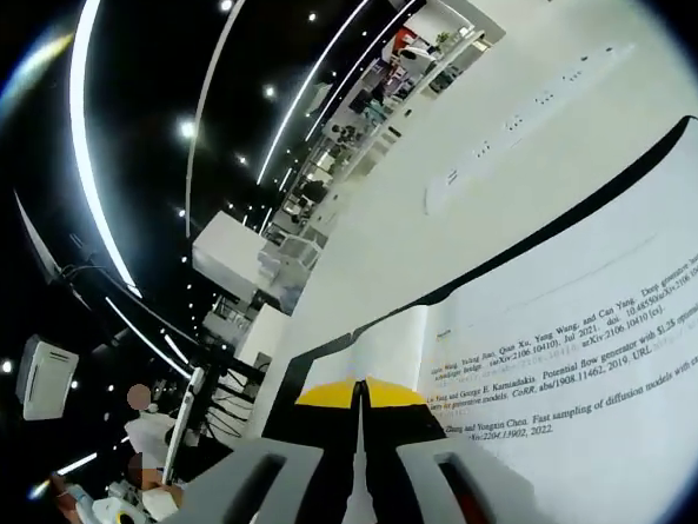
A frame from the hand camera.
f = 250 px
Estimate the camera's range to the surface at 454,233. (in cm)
It's roughly 16.4 centimeters from the lens.
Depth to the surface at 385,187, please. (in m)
0.465 meters from the camera.
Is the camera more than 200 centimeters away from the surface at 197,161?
yes
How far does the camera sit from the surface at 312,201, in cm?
It's about 477.1 centimeters away.
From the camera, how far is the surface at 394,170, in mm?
Its depth is about 481 millimeters.
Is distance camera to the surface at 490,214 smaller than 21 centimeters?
yes
